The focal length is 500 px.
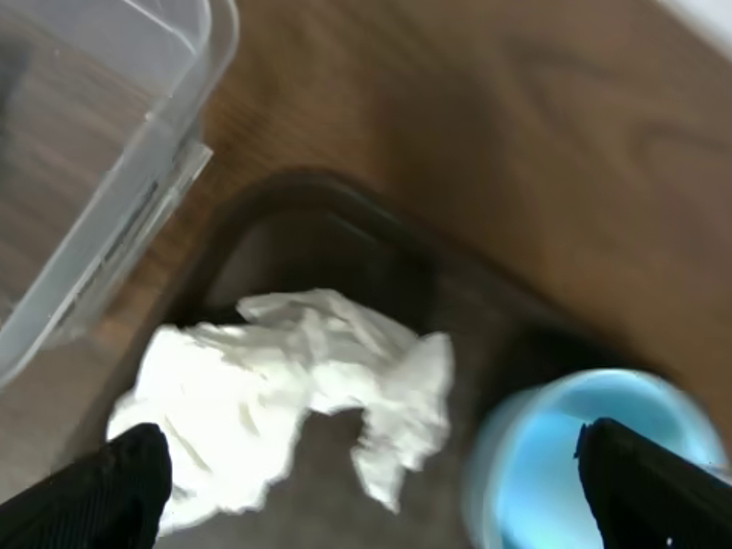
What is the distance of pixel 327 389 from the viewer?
0.18 metres

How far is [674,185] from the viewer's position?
29.7 cm

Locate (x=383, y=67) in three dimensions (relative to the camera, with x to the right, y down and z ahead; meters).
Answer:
(0.009, -0.106, 0.253)

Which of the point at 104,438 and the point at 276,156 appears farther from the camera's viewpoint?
the point at 276,156

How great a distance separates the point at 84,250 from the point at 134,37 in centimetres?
14.7

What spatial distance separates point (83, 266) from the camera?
0.12 meters

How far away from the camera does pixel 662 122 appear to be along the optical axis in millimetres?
300

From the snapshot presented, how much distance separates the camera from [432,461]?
23.5cm

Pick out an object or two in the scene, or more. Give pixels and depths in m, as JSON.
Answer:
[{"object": "tissues", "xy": [285, 388], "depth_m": 0.178}]

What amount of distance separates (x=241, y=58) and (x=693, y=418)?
26.5cm

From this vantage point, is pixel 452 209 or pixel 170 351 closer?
pixel 170 351

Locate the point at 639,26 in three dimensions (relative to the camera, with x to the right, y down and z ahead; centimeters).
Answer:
(17.0, -15.4, 30.4)

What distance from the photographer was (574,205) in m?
0.28

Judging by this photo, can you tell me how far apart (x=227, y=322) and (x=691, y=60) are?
0.33 metres

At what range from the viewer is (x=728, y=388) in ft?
0.95

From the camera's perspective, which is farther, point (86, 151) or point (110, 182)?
point (86, 151)

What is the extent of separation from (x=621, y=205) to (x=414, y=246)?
0.435ft

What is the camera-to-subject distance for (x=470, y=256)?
0.839ft
